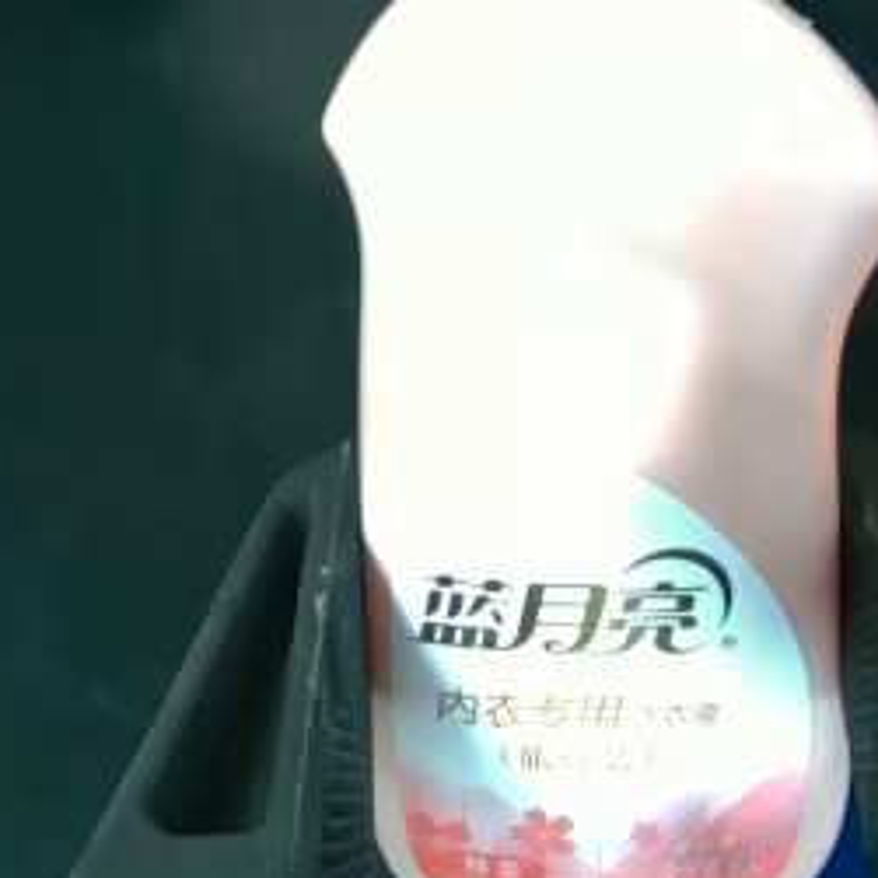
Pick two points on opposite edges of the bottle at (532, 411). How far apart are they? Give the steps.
True size ≈ 4.2 cm
Edge pixels: (362, 411), (834, 411)
Apparent size = 834 − 362 = 472 px
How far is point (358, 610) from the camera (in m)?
0.10
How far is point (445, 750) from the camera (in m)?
0.10
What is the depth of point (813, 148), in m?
0.09
